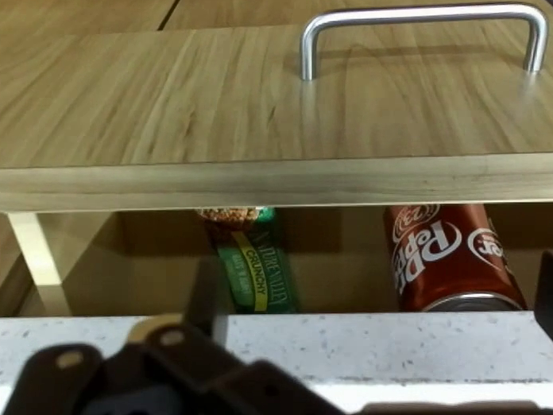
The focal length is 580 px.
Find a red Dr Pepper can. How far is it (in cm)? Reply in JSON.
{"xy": [450, 259], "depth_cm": 27.2}
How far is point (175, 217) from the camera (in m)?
0.361
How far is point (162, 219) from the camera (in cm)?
36.3
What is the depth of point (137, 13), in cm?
71.8
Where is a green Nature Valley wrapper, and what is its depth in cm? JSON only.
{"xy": [256, 270], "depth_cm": 35.3}
